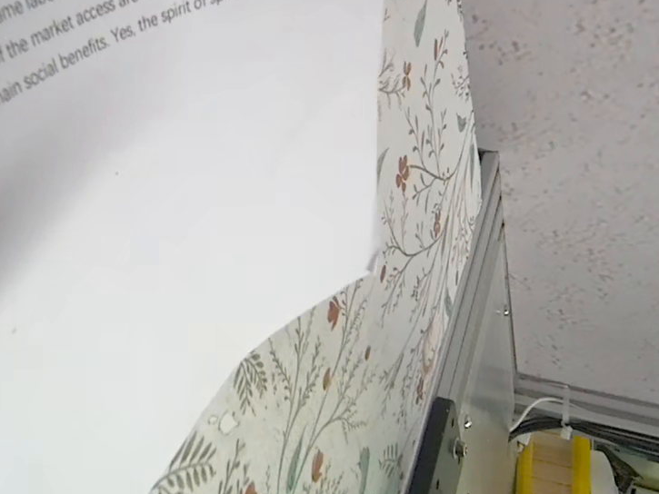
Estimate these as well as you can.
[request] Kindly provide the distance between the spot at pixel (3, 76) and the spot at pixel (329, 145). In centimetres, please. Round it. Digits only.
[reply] 15
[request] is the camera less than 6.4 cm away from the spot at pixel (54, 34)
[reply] no
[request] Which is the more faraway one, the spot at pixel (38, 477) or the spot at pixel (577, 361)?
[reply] spot at pixel (577, 361)
